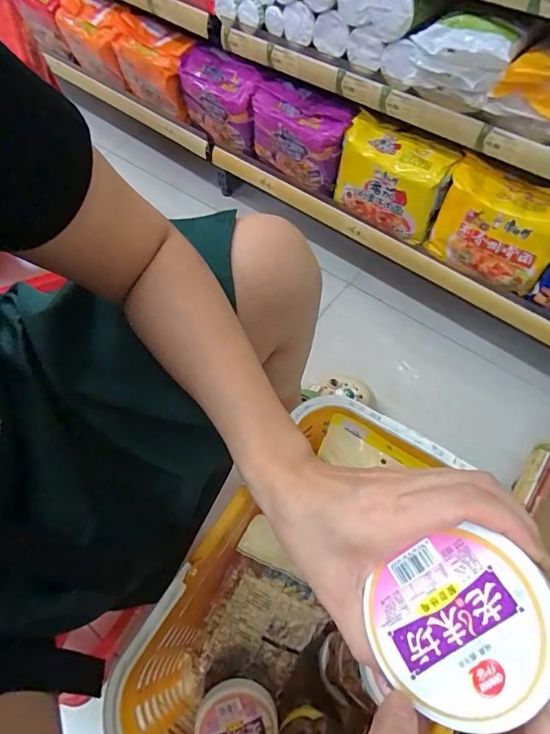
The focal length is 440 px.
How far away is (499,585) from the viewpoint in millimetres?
203

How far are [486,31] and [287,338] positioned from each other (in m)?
0.506

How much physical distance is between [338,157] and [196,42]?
1.287 ft

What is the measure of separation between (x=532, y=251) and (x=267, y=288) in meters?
0.537

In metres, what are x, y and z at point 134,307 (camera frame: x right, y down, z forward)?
(-0.104, -0.044, 0.323)

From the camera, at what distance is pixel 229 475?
49.4 cm

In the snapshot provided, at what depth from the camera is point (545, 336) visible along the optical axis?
757mm

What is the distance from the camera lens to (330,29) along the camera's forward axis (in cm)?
70.5

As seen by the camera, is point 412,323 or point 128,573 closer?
point 128,573

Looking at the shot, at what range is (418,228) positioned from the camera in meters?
0.800

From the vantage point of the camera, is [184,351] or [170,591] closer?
[184,351]

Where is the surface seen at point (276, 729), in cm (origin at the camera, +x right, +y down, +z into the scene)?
(0.1, 39.5, 47.6)

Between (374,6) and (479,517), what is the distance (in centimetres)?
72.3

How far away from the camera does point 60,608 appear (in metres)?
0.376

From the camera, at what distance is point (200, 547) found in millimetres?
485

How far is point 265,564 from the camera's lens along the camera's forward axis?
581mm

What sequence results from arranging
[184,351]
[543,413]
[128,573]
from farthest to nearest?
[543,413], [128,573], [184,351]

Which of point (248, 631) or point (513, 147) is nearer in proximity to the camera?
point (248, 631)

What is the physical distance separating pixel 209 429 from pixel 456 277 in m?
0.582

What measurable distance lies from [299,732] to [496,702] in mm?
394

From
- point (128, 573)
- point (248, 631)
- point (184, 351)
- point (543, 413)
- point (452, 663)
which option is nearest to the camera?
point (452, 663)

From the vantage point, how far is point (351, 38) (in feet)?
2.275

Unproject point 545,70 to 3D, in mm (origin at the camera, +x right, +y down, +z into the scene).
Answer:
(344, -377, 555)
